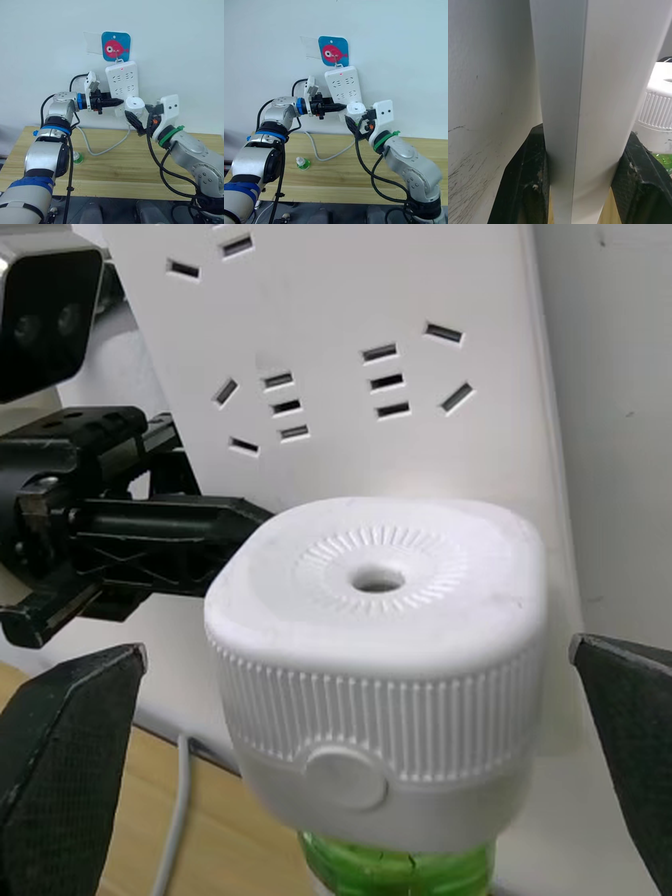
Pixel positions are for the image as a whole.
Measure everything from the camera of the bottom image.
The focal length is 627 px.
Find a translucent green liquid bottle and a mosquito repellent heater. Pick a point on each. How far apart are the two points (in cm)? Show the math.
Translucent green liquid bottle: pixel (394, 891), depth ~ 12.4 cm
Mosquito repellent heater: pixel (378, 676), depth ~ 8.8 cm
Offset across the image ~ 4.8 cm
Depth offset = 12.4 - 8.8 = 3.6 cm
Distance = sqrt(offset across the image**2 + depth offset**2) = sqrt(4.8**2 + 3.6**2) = 6.0 cm
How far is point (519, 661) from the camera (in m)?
0.09
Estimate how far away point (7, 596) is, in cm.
19.3
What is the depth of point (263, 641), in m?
0.10
